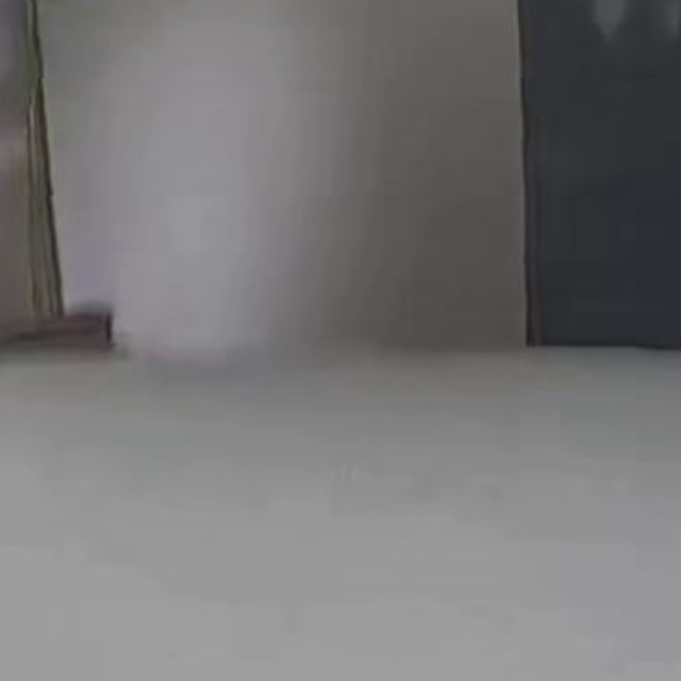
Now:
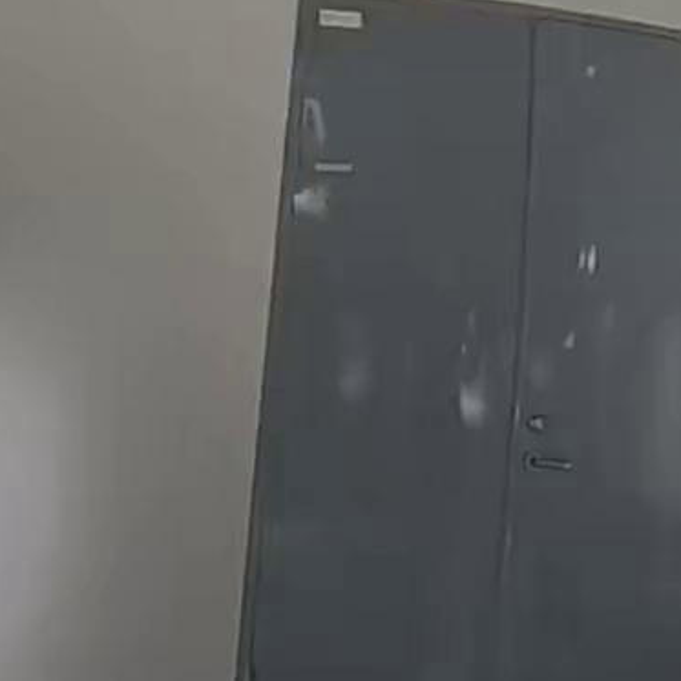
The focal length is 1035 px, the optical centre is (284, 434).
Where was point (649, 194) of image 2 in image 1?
out of view
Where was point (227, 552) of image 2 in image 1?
[503, 162]
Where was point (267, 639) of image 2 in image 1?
[554, 248]
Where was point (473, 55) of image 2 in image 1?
out of view
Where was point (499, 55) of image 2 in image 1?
out of view
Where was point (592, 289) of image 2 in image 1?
out of view
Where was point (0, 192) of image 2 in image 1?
out of view
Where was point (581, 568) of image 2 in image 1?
out of view
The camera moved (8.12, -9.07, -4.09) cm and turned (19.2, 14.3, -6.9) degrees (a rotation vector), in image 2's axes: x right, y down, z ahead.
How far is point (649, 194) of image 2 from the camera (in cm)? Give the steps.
In image 1: out of view, so can't triangulate
Estimated depth: about 289.4 cm
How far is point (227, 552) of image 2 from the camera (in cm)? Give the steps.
In image 1: (503, 162)
Lens distortion: too large to triangulate
Estimated depth: about 286.7 cm
